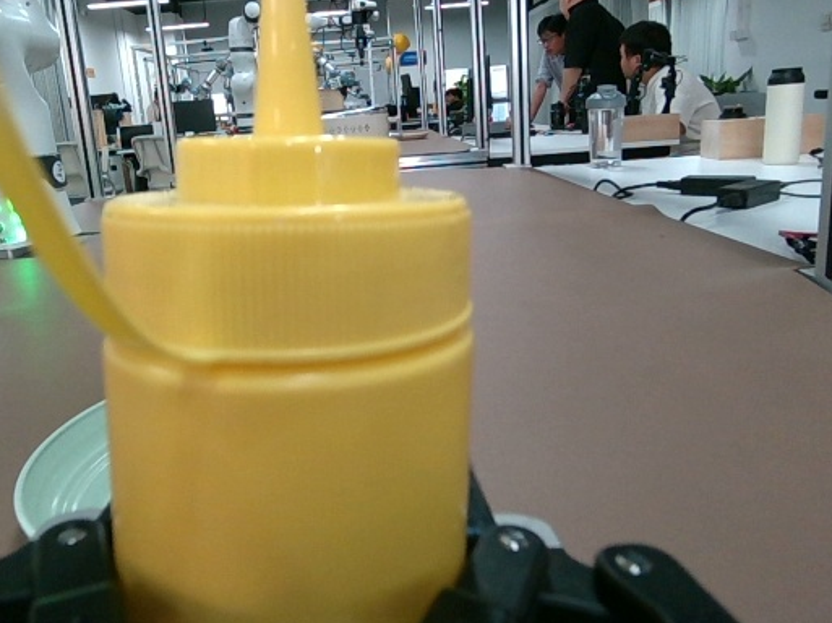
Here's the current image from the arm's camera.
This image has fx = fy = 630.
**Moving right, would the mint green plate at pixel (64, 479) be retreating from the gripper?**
Nope.

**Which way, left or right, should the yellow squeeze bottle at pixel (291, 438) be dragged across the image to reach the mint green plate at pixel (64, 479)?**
Left.

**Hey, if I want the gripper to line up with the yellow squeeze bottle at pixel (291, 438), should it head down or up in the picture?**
Up.

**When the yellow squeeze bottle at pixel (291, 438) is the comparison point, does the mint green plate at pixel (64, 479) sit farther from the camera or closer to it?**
Farther.

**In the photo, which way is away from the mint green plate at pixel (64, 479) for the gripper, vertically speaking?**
Up.

